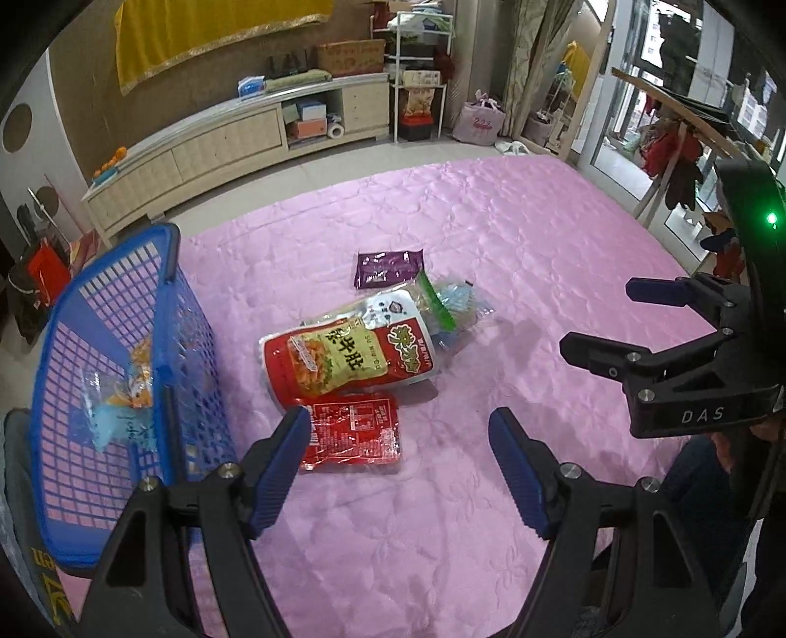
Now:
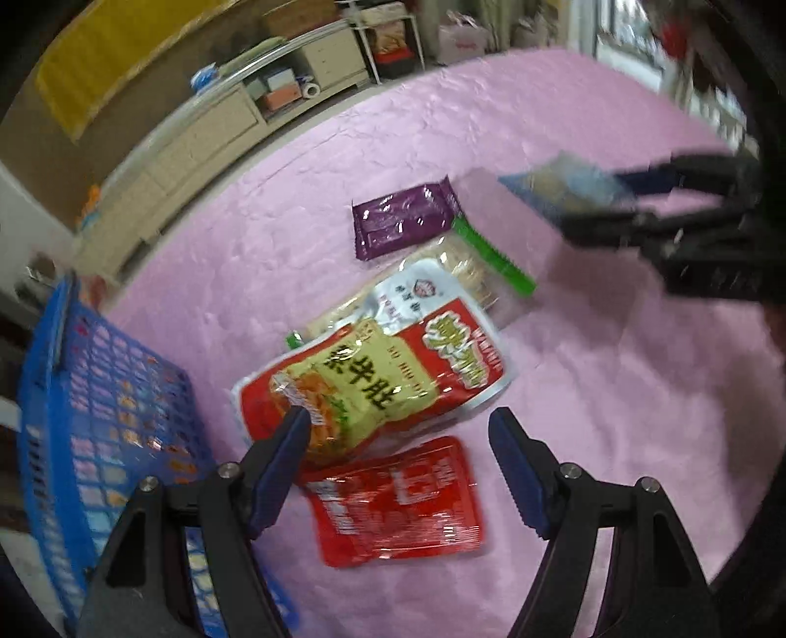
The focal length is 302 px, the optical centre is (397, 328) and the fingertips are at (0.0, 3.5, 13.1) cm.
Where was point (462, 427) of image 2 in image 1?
[398, 392]
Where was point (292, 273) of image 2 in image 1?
[308, 284]
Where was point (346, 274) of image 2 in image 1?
[345, 294]
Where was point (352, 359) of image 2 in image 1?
[343, 337]
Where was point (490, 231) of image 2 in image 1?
[438, 287]
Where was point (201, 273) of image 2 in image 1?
[237, 264]
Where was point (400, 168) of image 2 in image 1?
[394, 235]
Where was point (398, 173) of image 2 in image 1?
[391, 238]
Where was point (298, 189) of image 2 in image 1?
[322, 229]
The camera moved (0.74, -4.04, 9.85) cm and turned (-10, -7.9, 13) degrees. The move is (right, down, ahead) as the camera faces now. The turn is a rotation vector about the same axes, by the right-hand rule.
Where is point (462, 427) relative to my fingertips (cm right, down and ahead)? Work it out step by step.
Same point in image 1: (398, 392)
Lens distortion: small
Without the rotation = (398, 392) rotated by (10, 7.9, -13) degrees = (448, 333)
Disparity in y = 333 - 427 = -94 px
Pixels from centre = 333 - 328 = 5 px
Depth = (focal length × move down - pixels from centre × move ahead) / disparity = (302 × (-4.04) - 5 × 9.85) / (-94) = (-1220.08 - 49.25) / (-94) = -1269.33 / (-94) = 13.5 cm
Right of the camera ≈ 3.1 cm
Down from the camera ≈ 4.7 cm
Offset = (right, down, depth) - fingertips = (3.1, 4.7, 13.5) - (0.0, 3.5, 13.1) = (3.1, 1.2, 0.4) cm
Would the fingertips close on that exact spot? maybe
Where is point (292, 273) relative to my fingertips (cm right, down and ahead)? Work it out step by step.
Same point in image 1: (308, 284)
Lens distortion: small
Without the rotation = (308, 284) rotated by (10, 7.9, -13) degrees = (336, 248)
Disparity in x = 336 - 292 = 44 px
Pixels from centre = 336 - 397 = -61 px
Depth = (focal length × move right - pixels from centre × move ahead) / disparity = (302 × 0.74 - (-61) × 9.85) / 44 = (223.48 - (-600.85)) / 44 = 824.33 / 44 = 18.7 cm
Right of the camera ≈ -6.9 cm
Down from the camera ≈ -3.6 cm
Offset = (right, down, depth) - fingertips = (-6.9, -3.6, 18.7) - (0.0, 3.5, 13.1) = (-6.9, -7.1, 5.6) cm
Would the fingertips close on that exact spot? no
